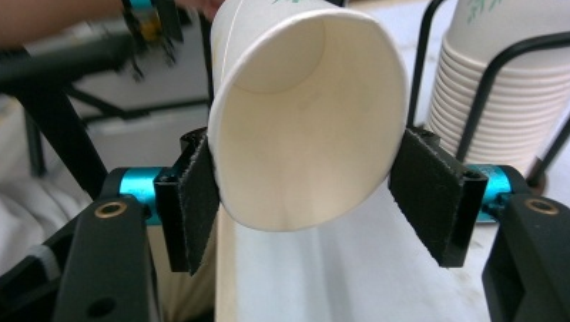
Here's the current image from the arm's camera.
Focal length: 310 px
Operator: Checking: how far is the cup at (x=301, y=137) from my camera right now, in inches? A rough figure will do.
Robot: 5 in
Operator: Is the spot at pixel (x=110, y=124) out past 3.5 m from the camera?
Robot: no
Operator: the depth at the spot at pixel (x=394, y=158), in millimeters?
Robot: 102 mm
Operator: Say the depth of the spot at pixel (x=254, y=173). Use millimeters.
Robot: 114 mm
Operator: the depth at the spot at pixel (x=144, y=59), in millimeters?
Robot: 2104 mm
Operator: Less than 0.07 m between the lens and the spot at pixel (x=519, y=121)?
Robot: no
